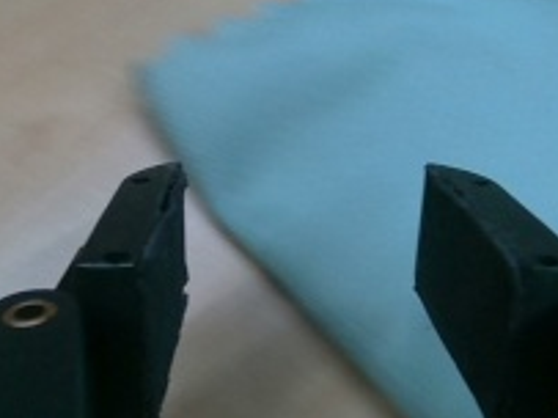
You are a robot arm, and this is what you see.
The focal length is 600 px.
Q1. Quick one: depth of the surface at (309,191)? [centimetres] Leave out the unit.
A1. 14.2

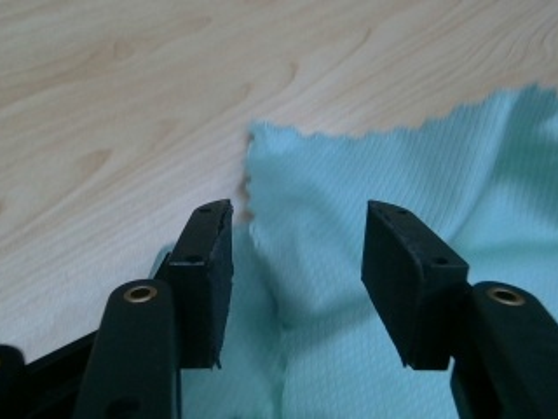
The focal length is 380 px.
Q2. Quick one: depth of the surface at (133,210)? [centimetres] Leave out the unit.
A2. 16.7

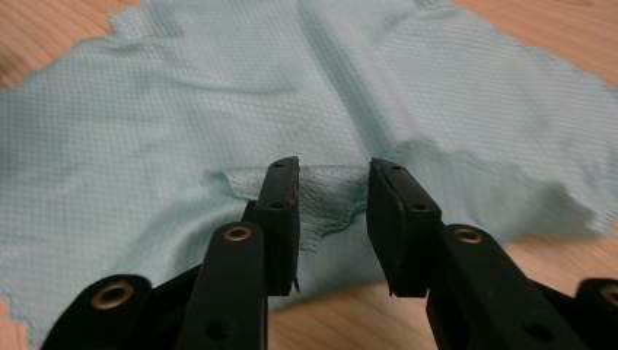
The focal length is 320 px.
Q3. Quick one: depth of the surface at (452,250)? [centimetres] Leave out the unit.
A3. 6.4

